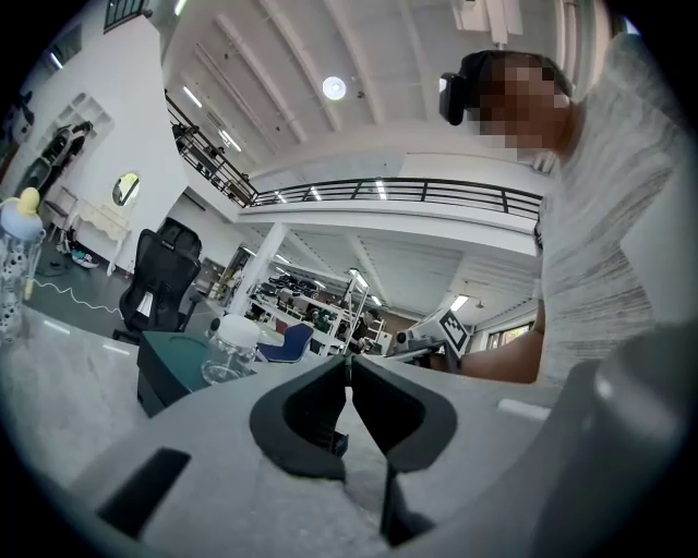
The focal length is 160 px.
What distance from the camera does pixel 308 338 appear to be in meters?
1.80

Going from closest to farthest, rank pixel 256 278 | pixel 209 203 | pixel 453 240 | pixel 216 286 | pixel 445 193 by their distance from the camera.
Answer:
pixel 453 240 → pixel 445 193 → pixel 256 278 → pixel 209 203 → pixel 216 286

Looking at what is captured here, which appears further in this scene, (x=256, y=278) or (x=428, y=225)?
(x=256, y=278)

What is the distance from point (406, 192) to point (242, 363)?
303.8 cm

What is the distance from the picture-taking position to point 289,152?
5109 mm

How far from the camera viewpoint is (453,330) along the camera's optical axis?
20.6 centimetres

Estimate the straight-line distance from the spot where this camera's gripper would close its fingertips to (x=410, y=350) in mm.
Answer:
156

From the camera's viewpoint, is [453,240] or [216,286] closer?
[453,240]

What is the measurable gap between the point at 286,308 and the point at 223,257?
13.920ft

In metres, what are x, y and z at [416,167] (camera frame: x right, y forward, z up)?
(1.402, 2.985, 2.254)

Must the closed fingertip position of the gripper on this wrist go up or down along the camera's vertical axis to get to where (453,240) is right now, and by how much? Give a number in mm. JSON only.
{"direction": "up", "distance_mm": 473}

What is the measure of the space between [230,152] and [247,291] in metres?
6.14

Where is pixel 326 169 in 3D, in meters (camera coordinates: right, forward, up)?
(-0.822, 5.357, 3.789)

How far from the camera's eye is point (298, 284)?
8.379 ft

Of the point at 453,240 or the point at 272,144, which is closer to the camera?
the point at 453,240

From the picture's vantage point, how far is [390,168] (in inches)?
187.17

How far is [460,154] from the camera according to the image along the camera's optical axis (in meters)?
2.73

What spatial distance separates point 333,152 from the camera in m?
4.13

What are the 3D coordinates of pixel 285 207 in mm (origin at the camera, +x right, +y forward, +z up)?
(-1395, 3319, 1450)

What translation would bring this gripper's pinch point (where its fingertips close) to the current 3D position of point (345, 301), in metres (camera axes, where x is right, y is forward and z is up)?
(-0.062, 1.951, -0.291)

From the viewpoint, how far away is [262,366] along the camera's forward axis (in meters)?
0.58

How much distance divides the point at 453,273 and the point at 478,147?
2981 mm

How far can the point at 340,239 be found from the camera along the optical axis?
371.5 cm

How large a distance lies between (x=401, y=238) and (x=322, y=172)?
4980mm

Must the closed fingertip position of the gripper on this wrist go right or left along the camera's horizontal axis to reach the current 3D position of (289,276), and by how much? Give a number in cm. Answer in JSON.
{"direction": "left", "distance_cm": 105.6}

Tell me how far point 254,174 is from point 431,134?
6436 mm

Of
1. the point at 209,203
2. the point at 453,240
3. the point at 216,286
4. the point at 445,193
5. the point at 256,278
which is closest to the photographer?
the point at 453,240
